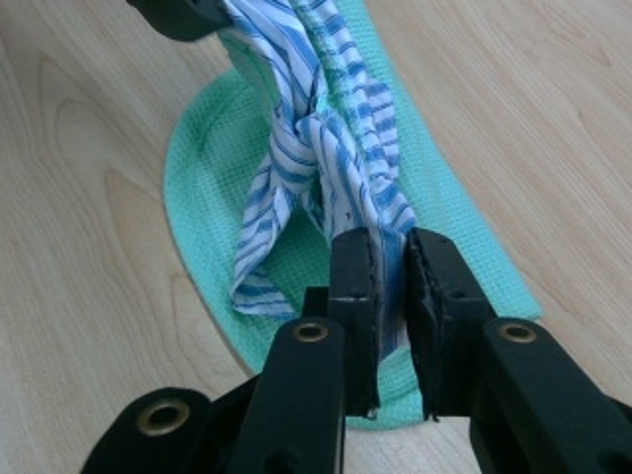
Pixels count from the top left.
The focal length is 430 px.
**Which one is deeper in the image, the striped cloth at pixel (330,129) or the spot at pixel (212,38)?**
spot at pixel (212,38)

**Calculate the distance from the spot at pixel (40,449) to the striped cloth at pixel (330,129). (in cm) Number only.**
13.9

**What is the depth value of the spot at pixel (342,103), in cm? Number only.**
11.1

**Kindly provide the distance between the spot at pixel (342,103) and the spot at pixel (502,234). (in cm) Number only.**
11.9

